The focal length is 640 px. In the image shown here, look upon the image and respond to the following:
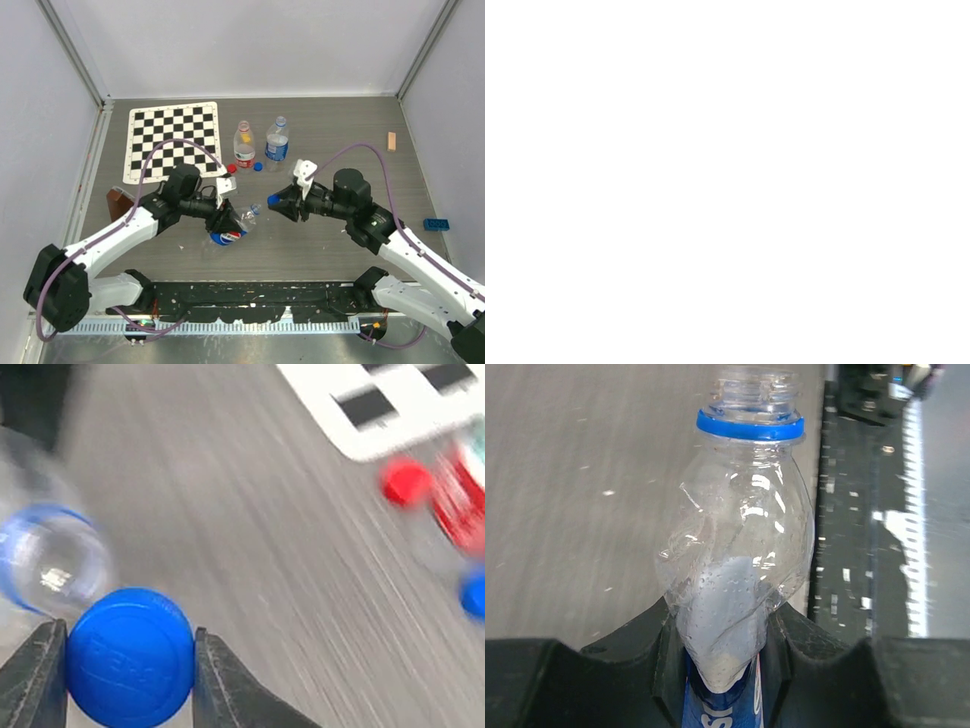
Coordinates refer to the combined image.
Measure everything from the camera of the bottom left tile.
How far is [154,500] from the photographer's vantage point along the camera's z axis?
410 millimetres

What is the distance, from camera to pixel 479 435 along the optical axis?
1.061 feet

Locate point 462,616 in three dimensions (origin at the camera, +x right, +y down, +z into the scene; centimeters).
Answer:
(12.9, 4.3, 40.4)

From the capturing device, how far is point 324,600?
39.5 centimetres

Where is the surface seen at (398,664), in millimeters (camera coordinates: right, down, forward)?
(88, 69, 384)

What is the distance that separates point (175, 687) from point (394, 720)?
25.9 cm

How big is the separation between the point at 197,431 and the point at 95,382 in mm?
82

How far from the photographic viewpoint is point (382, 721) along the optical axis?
0.37 m

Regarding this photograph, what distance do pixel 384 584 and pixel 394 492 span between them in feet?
0.20

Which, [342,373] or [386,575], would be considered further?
[342,373]

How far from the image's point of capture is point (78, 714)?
34.0 cm

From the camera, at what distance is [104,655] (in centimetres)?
13.4

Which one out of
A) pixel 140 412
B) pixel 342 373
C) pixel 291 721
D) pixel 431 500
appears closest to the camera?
pixel 291 721

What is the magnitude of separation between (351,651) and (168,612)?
0.26 m

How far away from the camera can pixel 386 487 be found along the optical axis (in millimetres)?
434

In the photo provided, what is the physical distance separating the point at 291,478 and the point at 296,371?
92 mm

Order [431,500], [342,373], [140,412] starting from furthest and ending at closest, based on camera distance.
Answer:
[342,373]
[140,412]
[431,500]

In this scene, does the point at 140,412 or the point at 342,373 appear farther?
the point at 342,373

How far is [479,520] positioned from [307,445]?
0.440ft

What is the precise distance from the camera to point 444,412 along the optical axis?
47.5cm

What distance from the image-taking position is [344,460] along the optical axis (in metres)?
0.44

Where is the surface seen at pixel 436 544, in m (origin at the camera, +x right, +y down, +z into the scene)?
(0.110, 0.000, 0.390)

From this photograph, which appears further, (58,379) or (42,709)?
(58,379)
